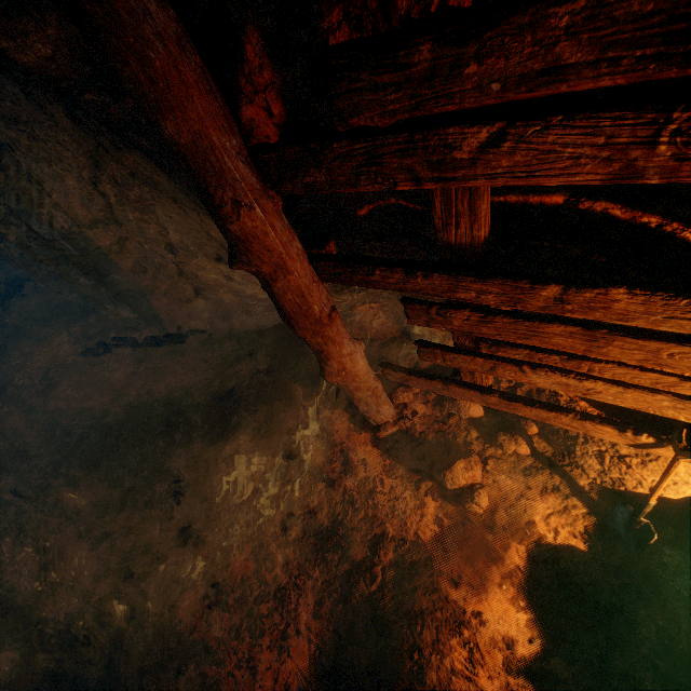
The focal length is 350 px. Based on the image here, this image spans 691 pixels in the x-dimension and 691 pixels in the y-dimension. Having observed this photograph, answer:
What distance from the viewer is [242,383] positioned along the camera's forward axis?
5.05 metres

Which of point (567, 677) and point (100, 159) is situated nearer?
point (567, 677)

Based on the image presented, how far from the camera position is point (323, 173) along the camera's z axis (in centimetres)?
157

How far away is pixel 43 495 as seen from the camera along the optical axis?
5.17m

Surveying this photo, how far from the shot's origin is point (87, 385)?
20.5 ft

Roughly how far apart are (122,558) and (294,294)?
4197 millimetres

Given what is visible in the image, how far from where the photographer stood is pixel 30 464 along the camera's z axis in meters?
5.62

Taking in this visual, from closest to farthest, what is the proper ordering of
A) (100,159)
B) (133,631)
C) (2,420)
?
(100,159) → (133,631) → (2,420)

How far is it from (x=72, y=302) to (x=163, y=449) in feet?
17.4

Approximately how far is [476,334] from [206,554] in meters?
3.76

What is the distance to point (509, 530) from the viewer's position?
301cm

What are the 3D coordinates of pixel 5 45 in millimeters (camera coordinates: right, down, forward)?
(-1778, -1569, 1810)

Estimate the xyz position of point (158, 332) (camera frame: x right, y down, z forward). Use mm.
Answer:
(-3499, -252, 6453)

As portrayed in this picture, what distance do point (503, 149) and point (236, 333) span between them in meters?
5.11

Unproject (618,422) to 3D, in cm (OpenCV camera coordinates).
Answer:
(182, 52, 231)

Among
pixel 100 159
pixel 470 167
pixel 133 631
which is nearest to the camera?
pixel 470 167

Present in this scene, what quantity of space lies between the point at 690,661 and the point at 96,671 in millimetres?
4992

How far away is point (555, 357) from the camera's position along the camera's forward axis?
197 centimetres

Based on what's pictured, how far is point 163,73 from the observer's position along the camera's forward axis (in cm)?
129

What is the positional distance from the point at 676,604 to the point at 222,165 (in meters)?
4.03

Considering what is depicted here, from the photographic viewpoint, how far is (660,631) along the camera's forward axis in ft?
7.86

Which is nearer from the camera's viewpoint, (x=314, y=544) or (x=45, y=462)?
(x=314, y=544)

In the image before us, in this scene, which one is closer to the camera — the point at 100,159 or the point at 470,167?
the point at 470,167
